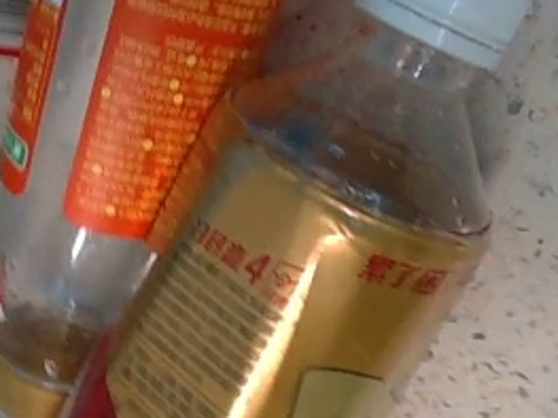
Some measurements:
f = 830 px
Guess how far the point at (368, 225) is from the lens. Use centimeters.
roughly 15.3 centimeters
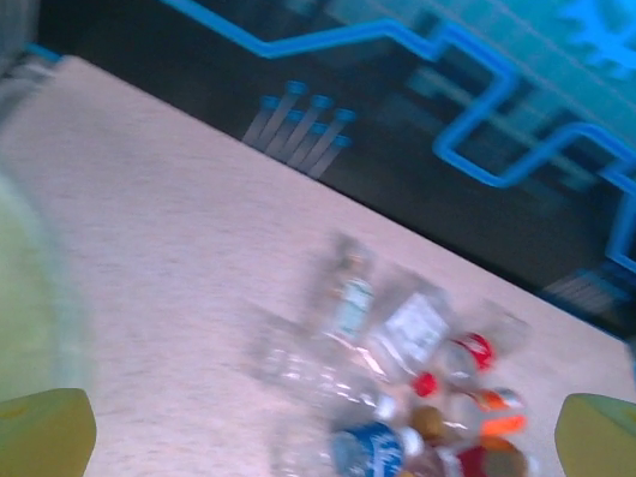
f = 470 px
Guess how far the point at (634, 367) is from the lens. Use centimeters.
roughly 90.6 centimeters
